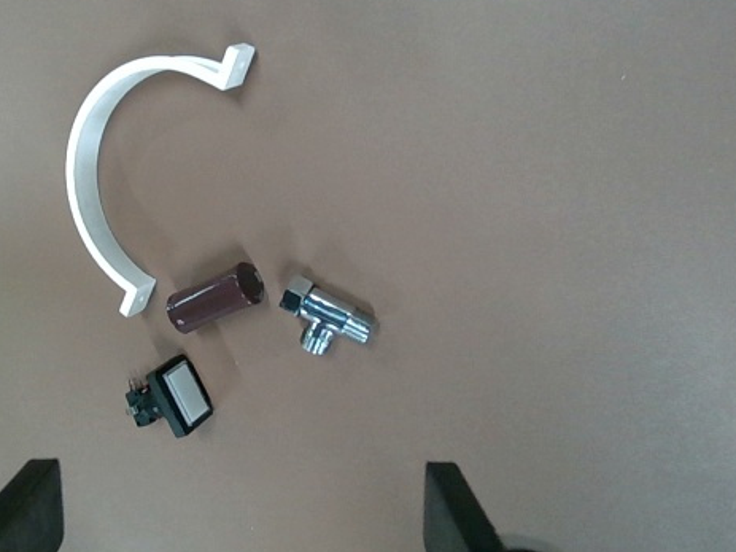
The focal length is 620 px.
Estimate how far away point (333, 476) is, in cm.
43.1
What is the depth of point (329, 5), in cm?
34.5
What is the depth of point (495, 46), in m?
0.321
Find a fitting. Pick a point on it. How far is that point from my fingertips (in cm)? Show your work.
Where the fingertips would meet: pixel (243, 495), depth: about 16.4 cm
Fitting: pixel (331, 318), depth: about 37.9 cm
Ahead = object depth - fingertip depth = 37.9 - 16.4 = 21.5 cm
Right of the fingertips: about 4.1 cm
Down from the fingertips: about -2.8 cm
Distance = sqrt(ahead^2 + right^2 + down^2) = sqrt(21.5^2 + 4.1^2 + (-2.8)^2) = 22.1 cm
